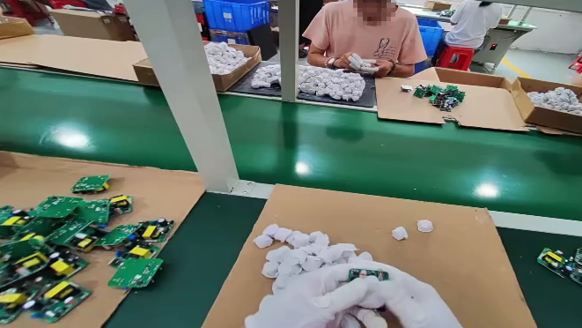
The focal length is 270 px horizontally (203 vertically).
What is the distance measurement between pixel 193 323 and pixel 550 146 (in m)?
0.99

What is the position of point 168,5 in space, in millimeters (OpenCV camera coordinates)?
(-103, -180, 248)

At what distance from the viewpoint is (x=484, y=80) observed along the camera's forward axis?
1.28 m

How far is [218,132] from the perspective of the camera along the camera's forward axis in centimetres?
40.1

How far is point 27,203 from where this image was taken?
58.3 cm

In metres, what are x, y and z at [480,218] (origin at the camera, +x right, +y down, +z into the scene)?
(0.320, 0.125, 0.421)

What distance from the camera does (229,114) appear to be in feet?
3.03

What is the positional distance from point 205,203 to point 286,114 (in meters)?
0.47

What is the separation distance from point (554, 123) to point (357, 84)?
0.62 meters

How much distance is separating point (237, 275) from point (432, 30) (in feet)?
10.46

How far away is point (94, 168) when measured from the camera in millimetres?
575

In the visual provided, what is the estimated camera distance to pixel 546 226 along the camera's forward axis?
1.302 feet

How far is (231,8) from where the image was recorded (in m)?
2.89

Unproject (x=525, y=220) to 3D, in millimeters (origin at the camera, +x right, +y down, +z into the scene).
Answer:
(401, 131, 411)

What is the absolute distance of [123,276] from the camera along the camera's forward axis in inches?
15.27

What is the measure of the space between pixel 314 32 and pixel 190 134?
3.401 feet

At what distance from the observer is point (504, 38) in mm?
2951
